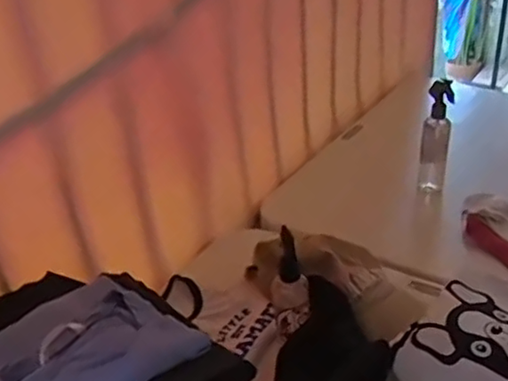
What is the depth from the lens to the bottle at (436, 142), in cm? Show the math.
Edge pixels: (443, 78), (428, 193)
Actual span across the line of sight ≈ 20.9 cm
Apparent span = √((443 − 428)² + (193 − 78)²) = 116 px
Focal length ≈ 640 px
Distance from the camera = focal length × actual span ÷ apparent span = 640 × 20.9 ÷ 116 = 115.3 cm
